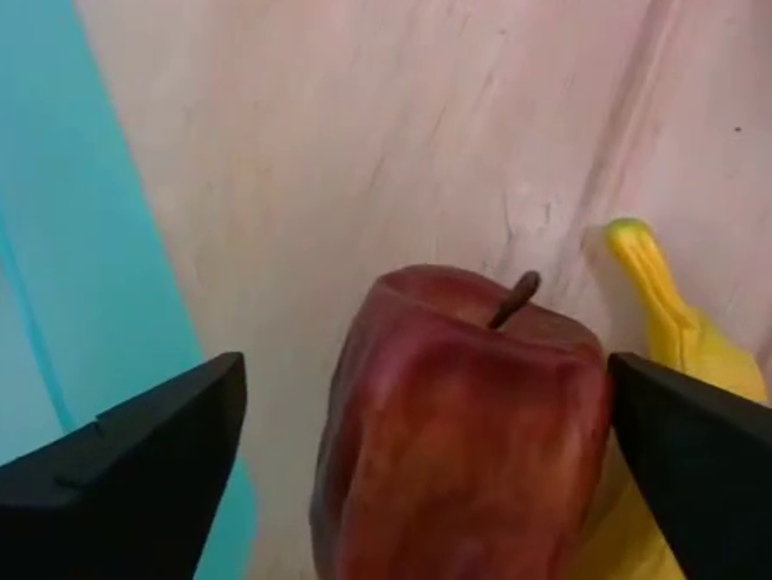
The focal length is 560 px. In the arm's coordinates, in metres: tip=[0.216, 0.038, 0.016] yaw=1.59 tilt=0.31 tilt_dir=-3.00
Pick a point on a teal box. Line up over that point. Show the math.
Teal box: at (7, 320)
Going straight down, the gripper lands at: (428, 373)
Error right in the image ≈ -0.108 m
Error up in the image ≈ 0.006 m
Image right, in the arm's axes = (cos(yaw), sin(yaw)) = (cos(1.59), sin(1.59)) = (-0.019, 1.000)
Image up, in the arm's axes = (-sin(yaw), cos(yaw)) = (-1.000, -0.019)
Move = error right · image right + error up · image up = -0.108 · (-0.019, 1.000) + 0.006 · (-1.000, -0.019) = (-0.004, -0.108) m
Target = tip + move = (0.216, 0.038) + (-0.004, -0.108) = (0.212, -0.070) m
Distance to move = √((-0.004)² + (-0.108)²) = 0.108 m
Lined up to begin with (within 0.02 m)? 0.108 ≥ 0.02, so no
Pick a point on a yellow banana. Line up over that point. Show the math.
Yellow banana: at (625, 553)
Going straight down, the gripper lands at: (428, 373)
Error right in the image ≈ 0.041 m
Error up in the image ≈ -0.039 m
Image right, in the arm's axes = (cos(yaw), sin(yaw)) = (cos(1.59), sin(1.59)) = (-0.019, 1.000)
Image up, in the arm's axes = (-sin(yaw), cos(yaw)) = (-1.000, -0.019)
Move = error right · image right + error up · image up = 0.041 · (-0.019, 1.000) + (-0.039) · (-1.000, -0.019) = (0.038, 0.042) m
Target = tip + move = (0.216, 0.038) + (0.038, 0.042) = (0.254, 0.080) m
Distance to move = √(0.038² + 0.042²) = 0.057 m
Lined up to begin with (within 0.02 m)? 0.057 ≥ 0.02, so no
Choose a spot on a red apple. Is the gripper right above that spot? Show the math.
Red apple: at (462, 445)
Going straight down, the gripper lands at: (428, 373)
Error right in the image ≈ 0.004 m
Error up in the image ≈ -0.007 m
Image right, in the arm's axes = (cos(yaw), sin(yaw)) = (cos(1.59), sin(1.59)) = (-0.019, 1.000)
Image up, in the arm's axes = (-sin(yaw), cos(yaw)) = (-1.000, -0.019)
Move = error right · image right + error up · image up = 0.004 · (-0.019, 1.000) + (-0.007) · (-1.000, -0.019) = (0.007, 0.004) m
Target = tip + move = (0.216, 0.038) + (0.007, 0.004) = (0.223, 0.042) m
Distance to move = √(0.007² + 0.004²) = 0.008 m
Lined up (within 0.02 m)? 0.008 < 0.02, so yes
